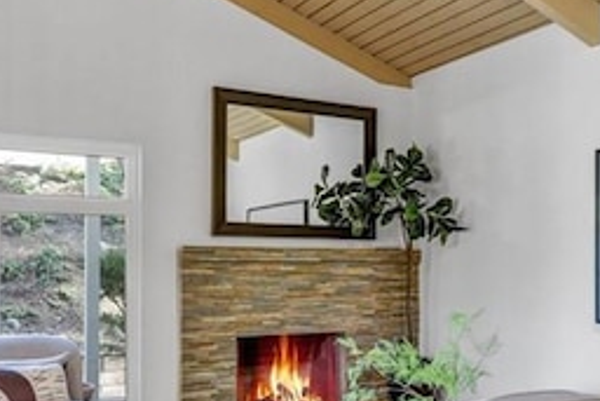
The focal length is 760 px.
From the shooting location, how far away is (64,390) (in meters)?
4.25

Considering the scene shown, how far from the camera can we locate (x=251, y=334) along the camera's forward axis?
5669 mm

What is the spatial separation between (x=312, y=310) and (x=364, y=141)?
4.83 ft

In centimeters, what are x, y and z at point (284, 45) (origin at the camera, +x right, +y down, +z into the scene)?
(-10, -117, 605)

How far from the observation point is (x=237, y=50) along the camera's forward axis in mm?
5876

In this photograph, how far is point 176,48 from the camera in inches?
224

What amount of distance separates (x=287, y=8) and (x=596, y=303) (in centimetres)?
319

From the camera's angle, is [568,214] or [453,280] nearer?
[568,214]

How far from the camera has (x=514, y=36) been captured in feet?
17.9

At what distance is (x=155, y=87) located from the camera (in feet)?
18.3

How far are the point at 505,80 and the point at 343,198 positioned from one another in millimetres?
1505

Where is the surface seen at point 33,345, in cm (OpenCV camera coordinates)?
(-156, 87, 455)

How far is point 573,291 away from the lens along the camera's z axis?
4836mm

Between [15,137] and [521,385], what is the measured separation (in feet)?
12.5

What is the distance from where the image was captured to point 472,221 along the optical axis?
5798mm

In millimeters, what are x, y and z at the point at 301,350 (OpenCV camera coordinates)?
(21, 1225, 6082)

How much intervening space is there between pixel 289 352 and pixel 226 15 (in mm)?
2624

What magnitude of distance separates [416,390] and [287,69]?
8.99 feet

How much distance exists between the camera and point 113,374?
209 inches
